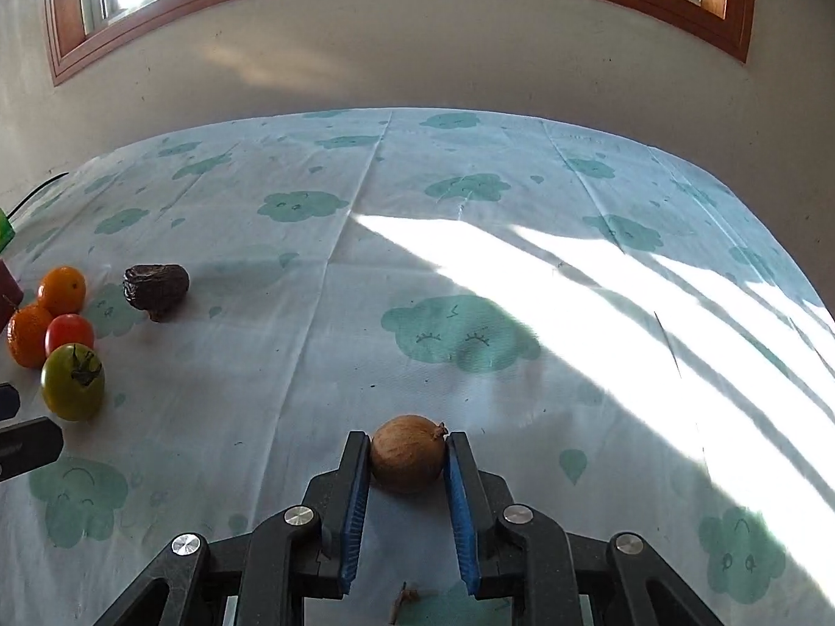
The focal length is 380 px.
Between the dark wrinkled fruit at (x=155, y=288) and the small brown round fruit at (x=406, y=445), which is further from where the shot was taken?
The dark wrinkled fruit is farther.
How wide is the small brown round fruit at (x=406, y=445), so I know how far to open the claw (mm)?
22 mm
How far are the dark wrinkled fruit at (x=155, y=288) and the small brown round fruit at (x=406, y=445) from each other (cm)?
Straight line: 14.8 cm.
